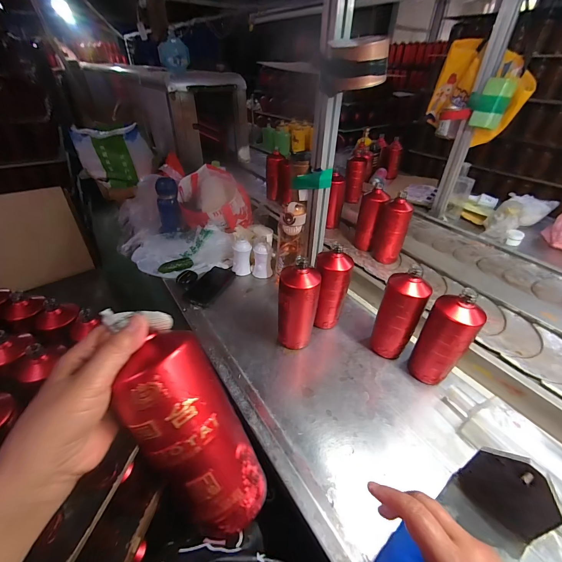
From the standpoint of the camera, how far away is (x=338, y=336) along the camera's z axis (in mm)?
683

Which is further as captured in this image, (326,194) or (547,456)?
(326,194)

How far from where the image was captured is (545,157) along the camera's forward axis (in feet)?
5.137

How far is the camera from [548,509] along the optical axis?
0.348 m

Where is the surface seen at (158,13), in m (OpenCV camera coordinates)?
(-0.492, -1.077, 1.153)

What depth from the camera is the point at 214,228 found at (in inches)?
35.46

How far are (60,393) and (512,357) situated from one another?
0.776 meters

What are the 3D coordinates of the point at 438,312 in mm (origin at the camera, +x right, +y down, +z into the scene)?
(283, 56, 515)

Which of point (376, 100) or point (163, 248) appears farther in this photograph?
point (376, 100)

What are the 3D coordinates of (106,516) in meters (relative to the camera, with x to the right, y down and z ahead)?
(-0.381, 0.514, 0.627)

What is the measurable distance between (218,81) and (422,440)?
172.2 centimetres

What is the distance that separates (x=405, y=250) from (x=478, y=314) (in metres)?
0.496

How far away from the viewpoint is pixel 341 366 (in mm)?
617

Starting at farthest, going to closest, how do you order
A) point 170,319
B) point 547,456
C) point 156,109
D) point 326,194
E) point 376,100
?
point 376,100, point 156,109, point 326,194, point 547,456, point 170,319

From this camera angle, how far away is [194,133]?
4.975 feet

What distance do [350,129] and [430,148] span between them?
0.664 m

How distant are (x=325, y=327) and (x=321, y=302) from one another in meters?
0.074

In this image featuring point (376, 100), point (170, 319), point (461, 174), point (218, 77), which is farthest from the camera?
point (376, 100)

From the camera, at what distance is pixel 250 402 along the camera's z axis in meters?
0.525

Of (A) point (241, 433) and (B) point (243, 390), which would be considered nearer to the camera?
(A) point (241, 433)

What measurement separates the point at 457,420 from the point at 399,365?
0.145 meters

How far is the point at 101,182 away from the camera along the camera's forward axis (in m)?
1.366

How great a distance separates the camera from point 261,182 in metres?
1.515
